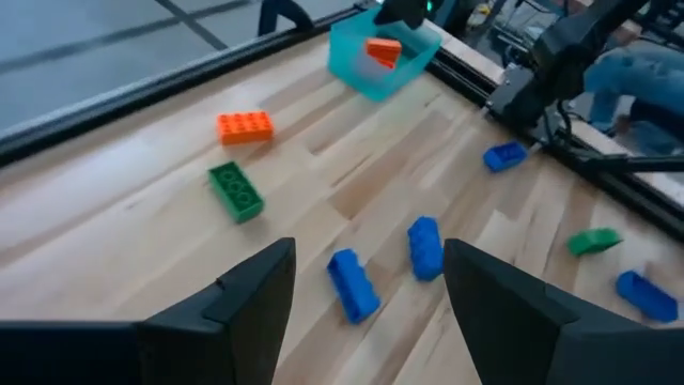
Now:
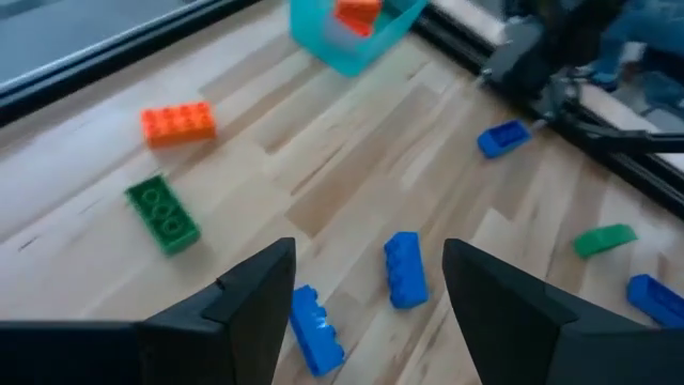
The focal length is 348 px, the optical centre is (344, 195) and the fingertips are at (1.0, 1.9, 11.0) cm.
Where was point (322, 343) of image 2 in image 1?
[362, 293]
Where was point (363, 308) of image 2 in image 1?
[391, 277]
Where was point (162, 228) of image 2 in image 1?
[236, 199]
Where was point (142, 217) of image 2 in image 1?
[221, 190]
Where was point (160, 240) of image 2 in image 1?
[235, 207]
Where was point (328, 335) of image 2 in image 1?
[367, 289]
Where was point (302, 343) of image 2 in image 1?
[345, 296]
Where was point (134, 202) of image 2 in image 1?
[214, 179]
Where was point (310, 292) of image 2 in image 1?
[353, 255]
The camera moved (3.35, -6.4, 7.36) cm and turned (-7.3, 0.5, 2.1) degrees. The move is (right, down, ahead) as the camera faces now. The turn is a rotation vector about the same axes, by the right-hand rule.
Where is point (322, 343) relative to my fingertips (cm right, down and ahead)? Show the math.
Same point in image 1: (362, 293)
Lens distortion: small
Corrected for the turn = (362, 293) rotated by (7.3, -0.5, -2.1) degrees = (361, 246)
Parallax in y = 246 - 343 = -97 px
Pixels from centre = 246 - 195 = 51 px
Depth = (focal length * move down - pixels from centre * move ahead) / parallax = (348 * (-6.4) - 51 * 7.36) / (-97) = (-2227.2 - 375.36) / (-97) = -2602.56 / (-97) = 26.8 cm
Right of the camera = (x - centre x) * depth / focal length = (322 - 344) * 26.8 / 348 = -1.7 cm
Down from the camera = (y - centre y) * depth / focal length = (343 - 195) * 26.8 / 348 = 11.4 cm
From the fingertips = (right, down, depth) - fingertips = (-1.7, 11.4, 26.8) - (1.0, 1.9, 11.0) = (-2.7, 9.5, 15.8) cm
Between the fingers? no
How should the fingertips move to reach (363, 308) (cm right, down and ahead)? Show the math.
Same point in image 1: (391, 277)
Lens distortion: small
Corrected for the turn = (391, 277) rotated by (7.3, -0.5, -2.1) degrees = (389, 230)
Parallax in y = 230 - 308 = -78 px
Pixels from centre = 230 - 195 = 35 px
Depth = (focal length * move down - pixels from centre * move ahead) / parallax = (348 * (-6.4) - 35 * 7.36) / (-78) = (-2227.2 - 257.6) / (-78) = -2484.8 / (-78) = 31.9 cm
Right of the camera = (x - centre x) * depth / focal length = (363 - 344) * 31.9 / 348 = 1.7 cm
Down from the camera = (y - centre y) * depth / focal length = (308 - 195) * 31.9 / 348 = 10.4 cm
From the fingertips = (right, down, depth) - fingertips = (1.7, 10.4, 31.9) - (1.0, 1.9, 11.0) = (0.7, 8.5, 20.9) cm
Between the fingers? no
